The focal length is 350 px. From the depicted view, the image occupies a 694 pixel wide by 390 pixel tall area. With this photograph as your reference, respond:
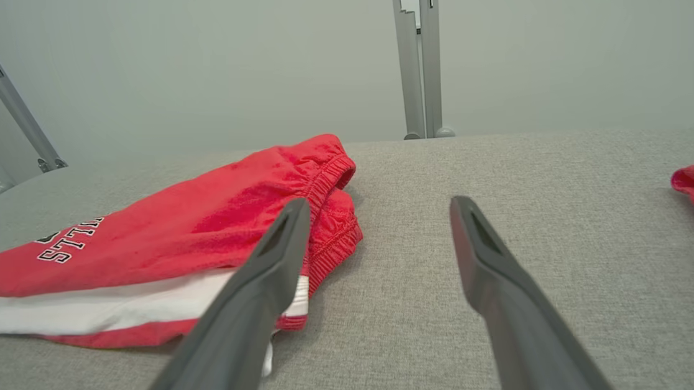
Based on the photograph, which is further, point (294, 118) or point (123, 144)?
point (123, 144)

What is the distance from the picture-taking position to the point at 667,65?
54.4cm

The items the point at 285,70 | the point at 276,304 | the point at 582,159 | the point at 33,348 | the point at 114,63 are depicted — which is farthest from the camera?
the point at 114,63

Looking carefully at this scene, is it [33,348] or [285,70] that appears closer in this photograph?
[33,348]

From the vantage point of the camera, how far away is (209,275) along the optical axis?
0.741 ft

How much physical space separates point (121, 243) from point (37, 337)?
0.085 m

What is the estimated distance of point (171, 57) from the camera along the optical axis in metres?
0.752

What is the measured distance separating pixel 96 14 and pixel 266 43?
0.374 meters

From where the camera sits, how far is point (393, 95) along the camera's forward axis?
2.280 feet

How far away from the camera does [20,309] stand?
0.273 m

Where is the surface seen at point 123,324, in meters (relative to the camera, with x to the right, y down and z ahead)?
(-0.144, 0.084, 0.237)

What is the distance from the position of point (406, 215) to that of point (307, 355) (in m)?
0.134

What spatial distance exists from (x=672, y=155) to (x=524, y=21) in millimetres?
364

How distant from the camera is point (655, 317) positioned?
0.184 meters

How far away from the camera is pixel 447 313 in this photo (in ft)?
0.697

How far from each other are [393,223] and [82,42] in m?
0.866

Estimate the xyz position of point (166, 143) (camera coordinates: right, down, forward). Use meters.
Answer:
(-0.444, -0.128, 0.888)

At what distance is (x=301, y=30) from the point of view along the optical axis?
0.659 meters

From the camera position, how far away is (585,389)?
5.7cm

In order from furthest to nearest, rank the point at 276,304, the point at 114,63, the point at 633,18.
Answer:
the point at 114,63 → the point at 633,18 → the point at 276,304

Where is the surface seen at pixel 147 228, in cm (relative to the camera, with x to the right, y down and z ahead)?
(-15.8, 2.6, 29.0)

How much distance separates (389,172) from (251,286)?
0.290 meters

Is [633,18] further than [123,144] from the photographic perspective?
No
